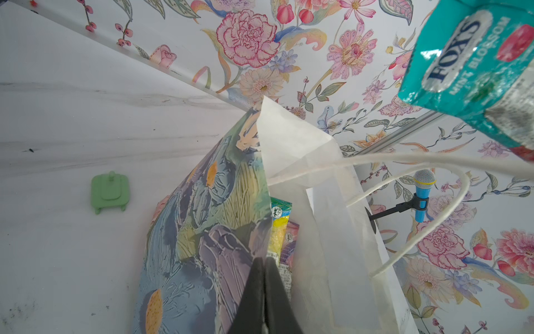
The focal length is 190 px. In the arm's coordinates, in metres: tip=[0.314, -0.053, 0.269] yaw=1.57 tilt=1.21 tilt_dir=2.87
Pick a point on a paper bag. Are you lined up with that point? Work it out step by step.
Paper bag: pixel (208, 233)
Where the gripper would land if lowered straight down: (154, 301)
Offset right in the picture ≈ -0.018 m, after correcting for the viewing angle (in raw pixels, the point is right of the landing spot)
Offset up in the picture ≈ 0.023 m
Picture right, in the arm's axes = (cos(yaw), sin(yaw)) = (cos(1.57), sin(1.57)) = (0.001, 1.000)
Picture up, in the arm's axes = (-sin(yaw), cos(yaw)) = (-1.000, 0.001)
Move = offset right * picture right + offset up * picture up = -0.018 * (0.001, 1.000) + 0.023 * (-1.000, 0.001) = (-0.023, -0.018) m
Goal = tip + move = (0.314, -0.053) + (-0.023, -0.018) = (0.291, -0.071) m
Length of the move = sqrt((-0.023)^2 + (-0.018)^2) = 0.029 m
Lined up (within 0.02 m)? 0.029 >= 0.02, so no
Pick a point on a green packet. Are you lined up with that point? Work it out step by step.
Green packet: pixel (470, 75)
Where the gripper would land if lowered straight down: (154, 301)
Offset right in the picture ≈ 0.078 m
Offset up in the picture ≈ 0.092 m
Picture right, in the arm's axes = (cos(yaw), sin(yaw)) = (cos(1.57), sin(1.57)) = (0.001, 1.000)
Picture up, in the arm's axes = (-sin(yaw), cos(yaw)) = (-1.000, 0.001)
Move = offset right * picture right + offset up * picture up = 0.078 * (0.001, 1.000) + 0.092 * (-1.000, 0.001) = (-0.092, 0.078) m
Goal = tip + move = (0.314, -0.053) + (-0.092, 0.078) = (0.222, 0.025) m
Length of the move = sqrt((-0.092)^2 + 0.078^2) = 0.121 m
Lined up (within 0.02 m)? 0.121 >= 0.02, so no
